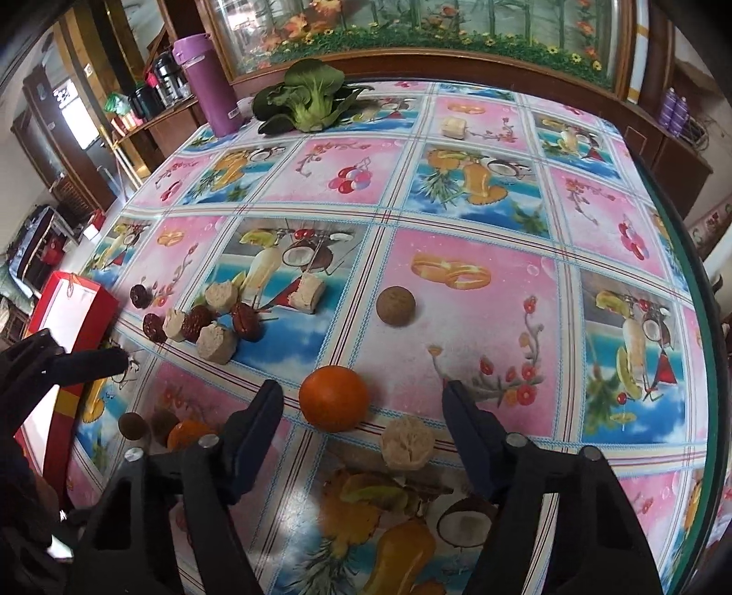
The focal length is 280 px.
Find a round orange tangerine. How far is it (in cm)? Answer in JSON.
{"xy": [334, 398], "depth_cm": 12.5}
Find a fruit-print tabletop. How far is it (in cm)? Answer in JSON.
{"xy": [480, 329], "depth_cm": 15.8}
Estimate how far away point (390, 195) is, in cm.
22.6
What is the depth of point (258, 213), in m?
0.242
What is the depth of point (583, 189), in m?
0.211
